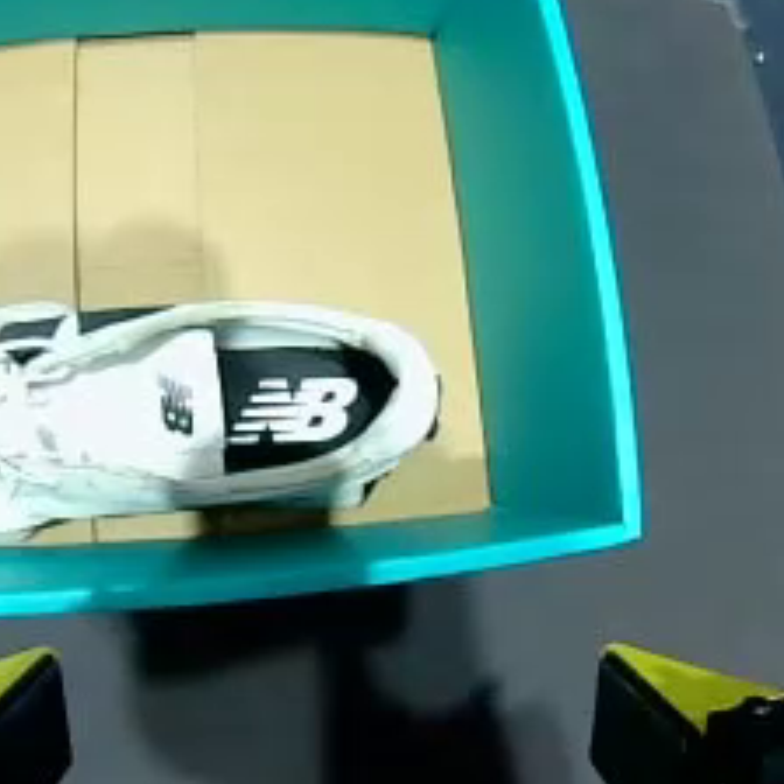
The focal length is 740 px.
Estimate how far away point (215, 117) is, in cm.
38.7
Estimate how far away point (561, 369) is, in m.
0.31
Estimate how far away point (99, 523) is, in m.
0.36
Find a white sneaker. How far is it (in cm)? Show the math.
Pixel: (124, 414)
Edges: (111, 314), (128, 516)
Span in pixels = √((128 - 111)² + (516 - 314)²) = 203 px
Actual span ≈ 7.9 cm
Depth = focal length × actual span / span in pixels = 740 × 7.9 / 203 = 28.8 cm
